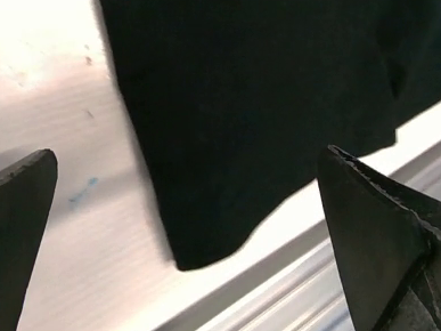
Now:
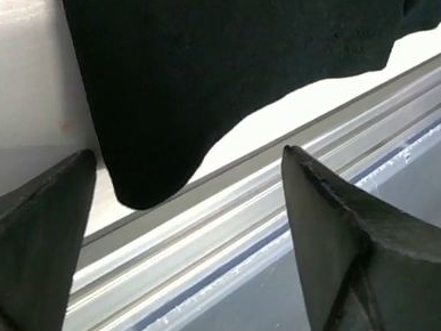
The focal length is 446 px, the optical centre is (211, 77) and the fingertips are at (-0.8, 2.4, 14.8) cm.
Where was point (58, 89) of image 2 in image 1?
[141, 198]
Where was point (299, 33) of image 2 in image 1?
[312, 129]
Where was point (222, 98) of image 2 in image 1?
[258, 188]
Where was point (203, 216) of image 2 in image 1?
[270, 296]
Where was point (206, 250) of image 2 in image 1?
out of view
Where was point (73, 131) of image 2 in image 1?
[153, 227]
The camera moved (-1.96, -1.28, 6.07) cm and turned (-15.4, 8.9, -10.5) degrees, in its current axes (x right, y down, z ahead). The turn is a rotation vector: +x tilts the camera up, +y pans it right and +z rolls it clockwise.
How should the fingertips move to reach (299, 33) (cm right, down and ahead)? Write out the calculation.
In image 1: (312, 129)
Lens distortion: small
With the camera's turn undone = (312, 129) rotated by (15.4, -8.9, 10.5) degrees = (241, 20)
Shift in x = 241 − 299 = -58 px
Pixels from centre = 241 − 211 = 30 px
Depth = (focal length × move right − pixels from centre × move ahead) / shift = (446 × (-1.96) − 30 × 6.07) / (-58) = (-874.16 − 182.1) / (-58) = -1056.26 / (-58) = 18.2 cm
Right of the camera = (x − centre x) × depth / focal length = (299 − 211) × 18.2 / 446 = 3.6 cm
Down from the camera = (y − centre y) × depth / focal length = (33 − 77) × 18.2 / 446 = -1.8 cm
Offset = (right, down, depth) − fingertips = (3.6, -1.8, 18.2) − (-0.8, 2.4, 14.8) = (4.4, -4.2, 3.4) cm
Would closing now pinch that exact spot? no
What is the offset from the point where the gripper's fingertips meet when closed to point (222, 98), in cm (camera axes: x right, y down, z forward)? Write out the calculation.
In image 1: (258, 188)
Lens distortion: small
With the camera's turn undone = (258, 188) rotated by (15.4, -8.9, 10.5) degrees = (179, 66)
Shift in x = 179 − 222 = -43 px
Pixels from centre = 179 − 211 = -32 px
Depth = (focal length × move right − pixels from centre × move ahead) / shift = (446 × (-1.96) − (-32) × 6.07) / (-43) = (-874.16 − (-194.24)) / (-43) = -679.92 / (-43) = 15.8 cm
Right of the camera = (x − centre x) × depth / focal length = (222 − 211) × 15.8 / 446 = 0.4 cm
Down from the camera = (y − centre y) × depth / focal length = (98 − 77) × 15.8 / 446 = 0.7 cm
Offset = (right, down, depth) − fingertips = (0.4, 0.7, 15.8) − (-0.8, 2.4, 14.8) = (1.2, -1.7, 1.0) cm
Would closing now pinch that exact spot? no
